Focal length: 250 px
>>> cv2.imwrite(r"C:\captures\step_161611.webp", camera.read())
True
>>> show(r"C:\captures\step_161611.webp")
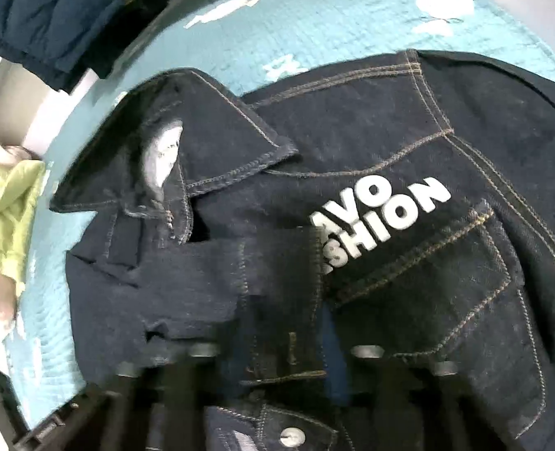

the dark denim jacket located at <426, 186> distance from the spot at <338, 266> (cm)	6.3
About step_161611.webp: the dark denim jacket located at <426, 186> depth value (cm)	11.3
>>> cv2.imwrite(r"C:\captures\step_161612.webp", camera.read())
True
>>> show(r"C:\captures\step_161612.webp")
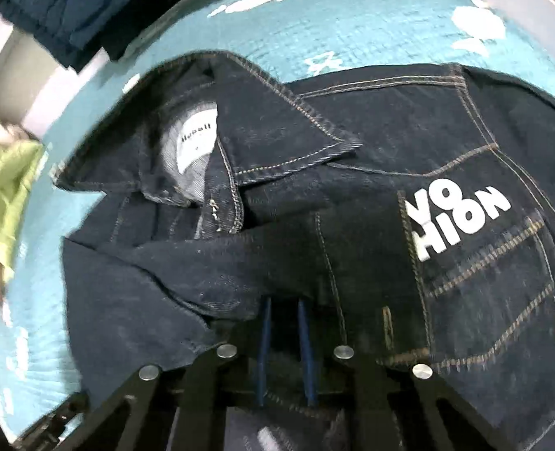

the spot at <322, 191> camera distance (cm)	13.8
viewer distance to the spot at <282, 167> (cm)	14.4
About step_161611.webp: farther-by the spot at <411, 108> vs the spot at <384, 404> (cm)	8.5
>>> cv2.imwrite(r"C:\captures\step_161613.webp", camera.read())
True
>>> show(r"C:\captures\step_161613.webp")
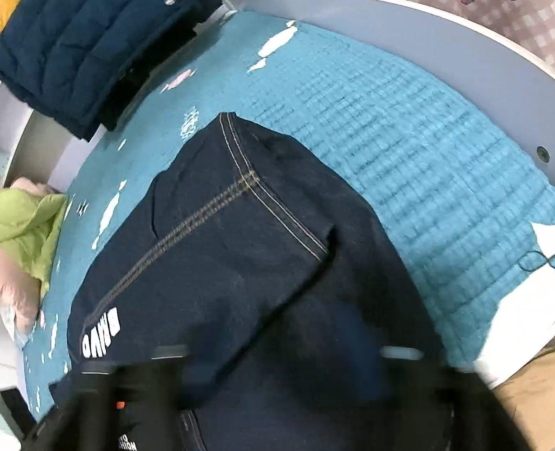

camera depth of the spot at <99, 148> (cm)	81.7
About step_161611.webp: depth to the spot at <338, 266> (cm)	12.4
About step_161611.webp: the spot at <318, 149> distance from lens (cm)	15.5
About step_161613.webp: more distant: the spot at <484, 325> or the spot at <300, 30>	spot at <300, 30>
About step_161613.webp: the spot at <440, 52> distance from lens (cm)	18.1
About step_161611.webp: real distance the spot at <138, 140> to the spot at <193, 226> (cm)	15.7
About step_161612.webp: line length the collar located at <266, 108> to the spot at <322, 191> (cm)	7.6
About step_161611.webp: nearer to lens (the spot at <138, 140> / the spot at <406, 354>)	spot at <406, 354>
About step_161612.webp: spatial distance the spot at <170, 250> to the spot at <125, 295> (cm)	6.7
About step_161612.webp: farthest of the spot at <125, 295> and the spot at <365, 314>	spot at <125, 295>
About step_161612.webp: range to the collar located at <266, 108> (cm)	16.5
